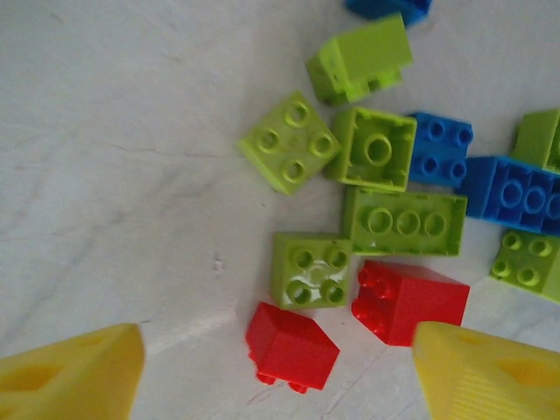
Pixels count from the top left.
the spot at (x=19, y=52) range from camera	5.1 in
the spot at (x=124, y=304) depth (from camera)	5.9 in
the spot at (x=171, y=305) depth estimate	6.1 in
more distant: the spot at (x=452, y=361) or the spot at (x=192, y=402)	the spot at (x=192, y=402)
